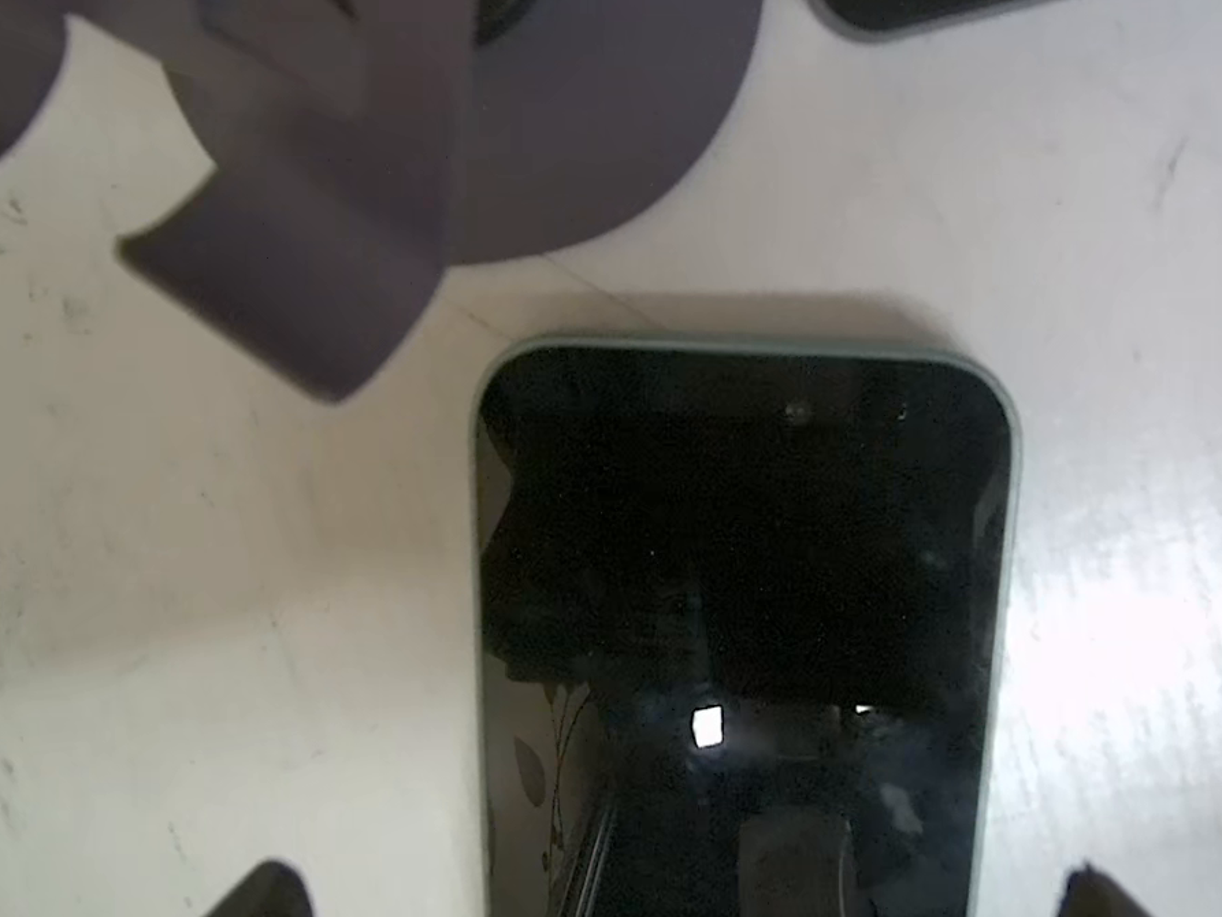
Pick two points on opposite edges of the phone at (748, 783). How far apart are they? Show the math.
True size ≈ 7.2 cm
Edges: (486, 783), (980, 783)
Size in pixels = 980 - 486 = 494 px
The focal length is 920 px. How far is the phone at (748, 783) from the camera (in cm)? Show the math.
Distance from the camera = focal length × true size / size in pixels = 920 × 7.2 / 494 = 13.4 cm
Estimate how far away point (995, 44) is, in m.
0.116
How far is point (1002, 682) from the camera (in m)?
0.133
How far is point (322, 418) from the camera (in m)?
0.132
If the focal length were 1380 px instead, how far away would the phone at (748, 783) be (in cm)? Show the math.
Distance from the camera = focal length × true size / size in pixels = 1380 × 7.2 / 494 = 20.1 cm
